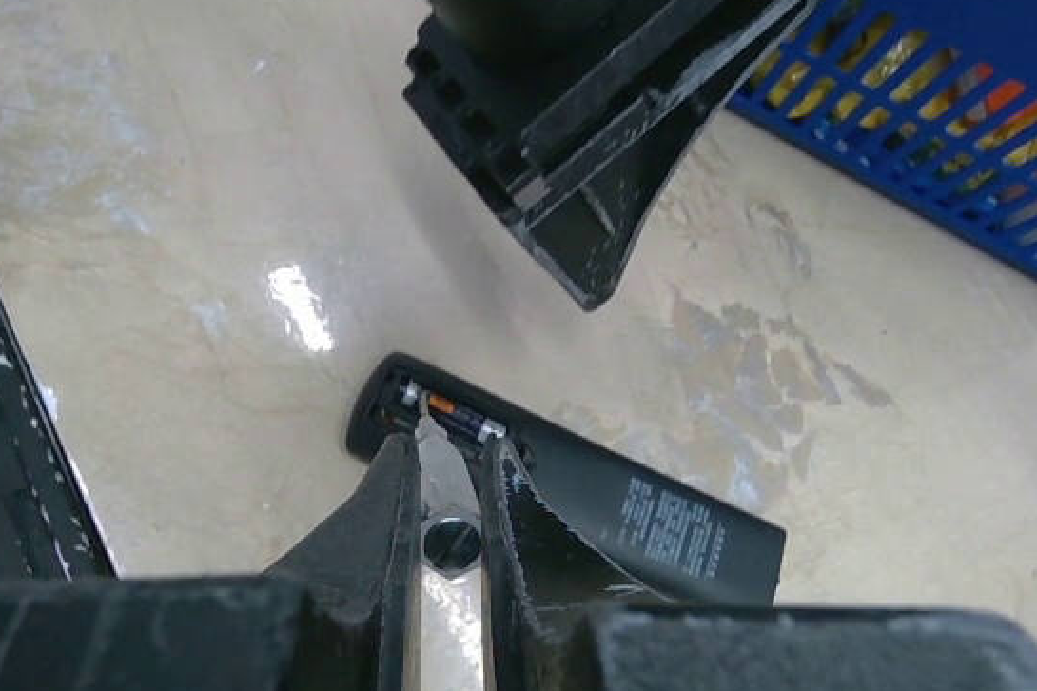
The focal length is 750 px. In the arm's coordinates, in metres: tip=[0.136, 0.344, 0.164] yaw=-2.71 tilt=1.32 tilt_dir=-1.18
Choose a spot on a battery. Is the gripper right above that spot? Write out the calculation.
Battery: at (459, 419)
Spot straight below the gripper: (385, 576)
Offset right in the image ≈ 0.025 m
Offset up in the image ≈ 0.058 m
Image right, in the arm's axes = (cos(yaw), sin(yaw)) = (cos(-2.71), sin(-2.71)) = (-0.908, -0.418)
Image up, in the arm's axes = (-sin(yaw), cos(yaw)) = (0.418, -0.908)
Move = offset right * image right + offset up * image up = 0.025 * (-0.908, -0.418) + 0.058 * (0.418, -0.908) = (0.002, -0.063) m
New position = tip + move = (0.136, 0.344) + (0.002, -0.063) = (0.138, 0.281) m
Length of the move = sqrt(0.002^2 + (-0.063)^2) = 0.063 m
Lined up (within 0.02 m)? 0.063 >= 0.02, so no
